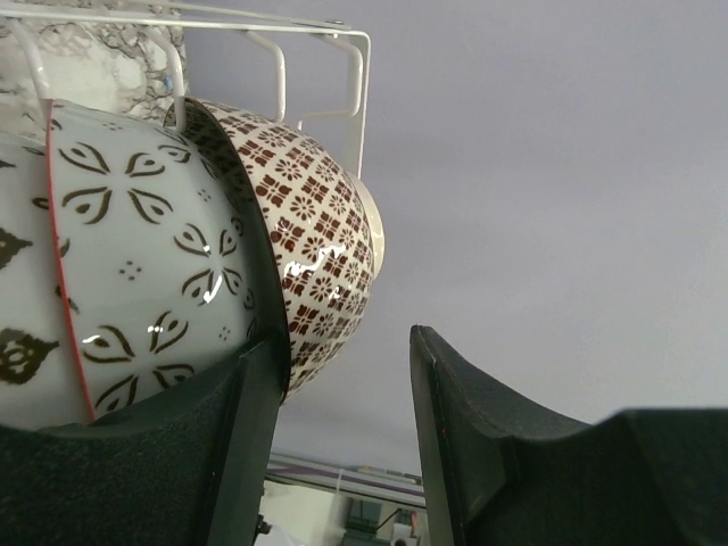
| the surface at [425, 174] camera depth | 0.486 m |
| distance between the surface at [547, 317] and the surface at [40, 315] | 0.535 m |
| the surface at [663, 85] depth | 0.395 m |
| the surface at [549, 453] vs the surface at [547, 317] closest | the surface at [549, 453] |
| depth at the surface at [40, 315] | 0.089 m |
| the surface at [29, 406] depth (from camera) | 0.088 m |
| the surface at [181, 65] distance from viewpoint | 0.415 m |
